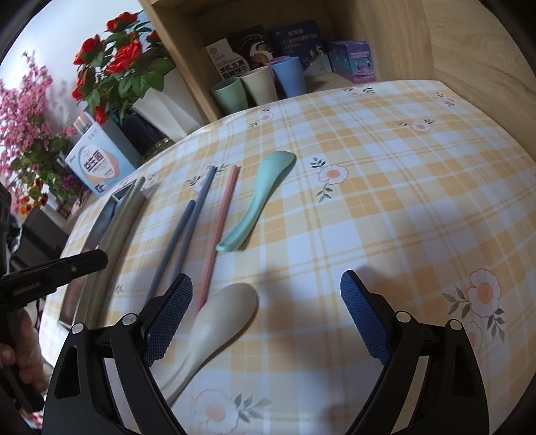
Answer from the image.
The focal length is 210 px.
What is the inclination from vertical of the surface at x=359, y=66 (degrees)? 1
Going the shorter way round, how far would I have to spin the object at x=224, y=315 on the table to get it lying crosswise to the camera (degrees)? 56
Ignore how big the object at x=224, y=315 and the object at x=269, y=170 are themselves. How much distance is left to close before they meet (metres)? 0.029
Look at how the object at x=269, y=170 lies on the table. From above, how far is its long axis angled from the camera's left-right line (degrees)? 60
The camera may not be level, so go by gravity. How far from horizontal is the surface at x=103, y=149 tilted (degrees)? 88
